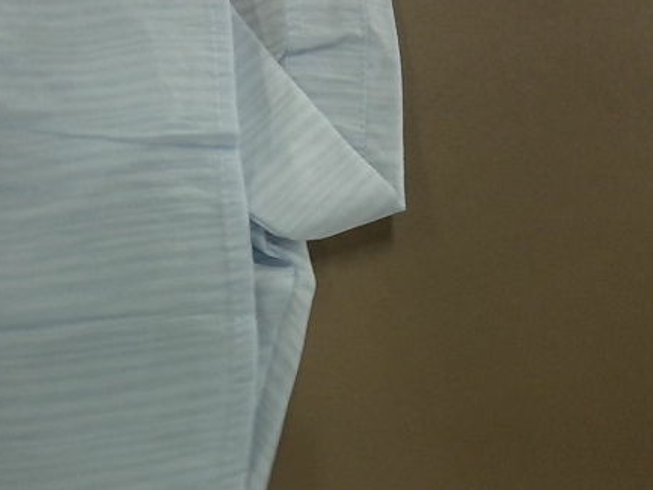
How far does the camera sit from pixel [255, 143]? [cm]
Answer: 23.6
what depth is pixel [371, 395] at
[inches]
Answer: 9.3
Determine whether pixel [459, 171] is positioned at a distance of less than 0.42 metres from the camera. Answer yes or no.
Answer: Yes.
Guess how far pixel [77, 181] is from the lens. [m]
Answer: 0.222
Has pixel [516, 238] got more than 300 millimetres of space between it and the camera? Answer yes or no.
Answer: No.
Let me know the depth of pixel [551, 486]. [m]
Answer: 0.244
